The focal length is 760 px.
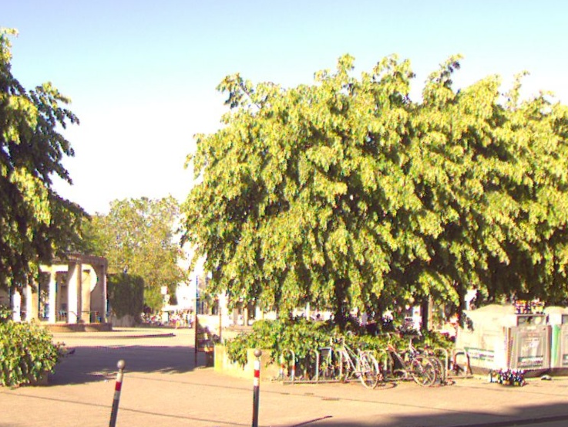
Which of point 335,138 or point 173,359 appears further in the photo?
point 173,359

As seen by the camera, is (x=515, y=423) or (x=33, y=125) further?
(x=33, y=125)

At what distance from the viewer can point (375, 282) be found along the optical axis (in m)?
16.1

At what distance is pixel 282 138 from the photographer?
16.2 m

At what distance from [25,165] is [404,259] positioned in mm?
8827

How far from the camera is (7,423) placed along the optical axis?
29.6ft

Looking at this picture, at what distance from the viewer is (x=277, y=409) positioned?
11198 millimetres

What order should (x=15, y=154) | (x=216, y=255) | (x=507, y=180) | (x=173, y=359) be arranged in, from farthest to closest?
(x=507, y=180) > (x=173, y=359) > (x=216, y=255) > (x=15, y=154)

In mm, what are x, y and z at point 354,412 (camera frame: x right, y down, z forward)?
(1009, 2805, 11270)

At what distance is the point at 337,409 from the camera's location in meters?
11.7

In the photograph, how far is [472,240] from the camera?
62.8ft

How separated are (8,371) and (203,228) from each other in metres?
5.45

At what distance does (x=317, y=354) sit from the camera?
16.5 meters

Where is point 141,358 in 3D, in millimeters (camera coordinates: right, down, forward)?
(-3582, 3482, 18608)

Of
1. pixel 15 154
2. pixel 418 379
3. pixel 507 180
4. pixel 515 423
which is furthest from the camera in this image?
pixel 507 180

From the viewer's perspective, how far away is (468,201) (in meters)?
18.7

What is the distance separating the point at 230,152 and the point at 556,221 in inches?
354

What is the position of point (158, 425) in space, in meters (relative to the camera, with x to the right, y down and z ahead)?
(-1.61, 2.62, 9.50)

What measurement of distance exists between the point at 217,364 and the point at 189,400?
5176mm

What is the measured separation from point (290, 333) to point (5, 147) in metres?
6.87

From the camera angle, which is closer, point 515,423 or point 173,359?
point 515,423

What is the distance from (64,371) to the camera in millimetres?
14977

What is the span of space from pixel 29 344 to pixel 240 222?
5.54 meters
